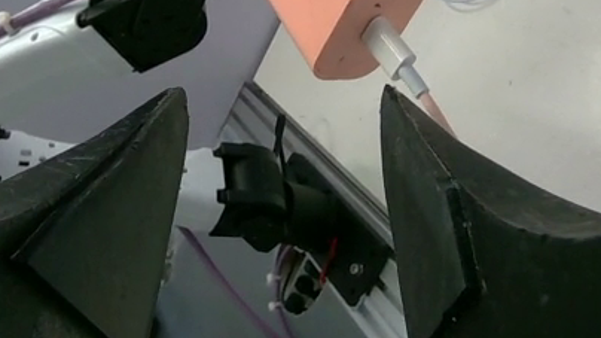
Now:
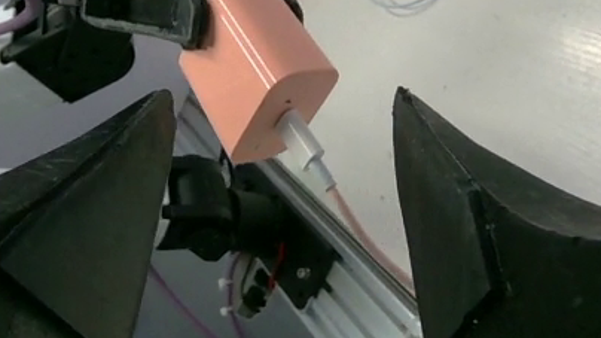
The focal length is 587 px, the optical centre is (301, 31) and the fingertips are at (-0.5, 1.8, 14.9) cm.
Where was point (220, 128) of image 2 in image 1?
[303, 38]
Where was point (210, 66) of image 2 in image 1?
out of view
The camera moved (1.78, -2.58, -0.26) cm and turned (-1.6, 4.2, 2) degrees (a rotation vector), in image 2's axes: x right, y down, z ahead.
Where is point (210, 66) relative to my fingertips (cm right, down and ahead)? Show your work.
Match in image 1: out of view, so can't triangulate
Depth ≈ 18.5 cm
Right of the camera = (x - centre x) · depth / focal length = (210 - 301) · 18.5 / 587 = -2.9 cm
Down from the camera = (y - centre y) · depth / focal length = (66 - 31) · 18.5 / 587 = 1.1 cm
Offset = (right, down, depth) - fingertips = (-2.9, 1.1, 18.5) - (-0.5, 1.8, 14.9) = (-2.4, -0.7, 3.6) cm
Would closing now pinch that exact spot? no
